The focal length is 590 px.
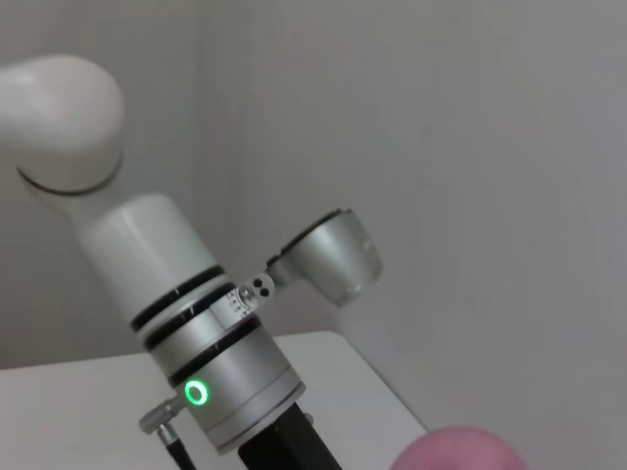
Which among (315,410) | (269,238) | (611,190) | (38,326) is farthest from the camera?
(38,326)

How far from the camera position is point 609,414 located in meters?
0.504

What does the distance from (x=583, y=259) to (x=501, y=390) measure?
0.563ft

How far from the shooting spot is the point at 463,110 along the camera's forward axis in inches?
24.07

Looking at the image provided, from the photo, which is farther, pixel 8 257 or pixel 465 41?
pixel 8 257

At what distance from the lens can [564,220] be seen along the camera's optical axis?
1.701 ft

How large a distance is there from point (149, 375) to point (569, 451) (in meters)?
0.467

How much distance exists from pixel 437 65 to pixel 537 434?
0.386 m

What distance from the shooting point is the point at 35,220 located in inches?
53.14

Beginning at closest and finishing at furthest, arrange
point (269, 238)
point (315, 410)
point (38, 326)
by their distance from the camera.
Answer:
point (315, 410) → point (269, 238) → point (38, 326)

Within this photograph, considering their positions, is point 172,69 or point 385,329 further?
point 172,69

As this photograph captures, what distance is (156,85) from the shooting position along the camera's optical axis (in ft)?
4.077

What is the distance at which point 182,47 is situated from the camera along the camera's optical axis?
4.014ft

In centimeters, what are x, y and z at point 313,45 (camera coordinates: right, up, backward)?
(-1.0, 27.1, -84.5)

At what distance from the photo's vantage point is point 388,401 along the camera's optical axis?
0.726 meters

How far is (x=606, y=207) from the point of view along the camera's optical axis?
485 millimetres

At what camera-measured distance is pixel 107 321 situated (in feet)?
4.942

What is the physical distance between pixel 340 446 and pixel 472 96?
1.282ft

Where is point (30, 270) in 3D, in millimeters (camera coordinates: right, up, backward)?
(-676, -80, -1400)

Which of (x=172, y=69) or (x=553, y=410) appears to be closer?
(x=553, y=410)

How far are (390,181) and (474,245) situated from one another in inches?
6.02

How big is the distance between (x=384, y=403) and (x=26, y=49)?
3.242ft

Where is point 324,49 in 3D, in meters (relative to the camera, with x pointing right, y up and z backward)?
(0.006, 0.257, -0.818)
